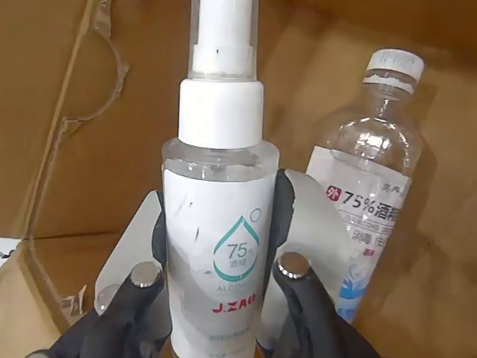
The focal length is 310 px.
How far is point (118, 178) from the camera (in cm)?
22.5
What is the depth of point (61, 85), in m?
0.170
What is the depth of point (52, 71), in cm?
16.3
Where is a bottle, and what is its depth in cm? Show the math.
Location: (218, 168)
Edge pixels: (163, 173), (275, 173)
Size in pixels = 275 - 163 = 112 px
True size: about 3.7 cm
Depth = focal length * true size / size in pixels = 310 * 3.7 / 112 = 10.2 cm
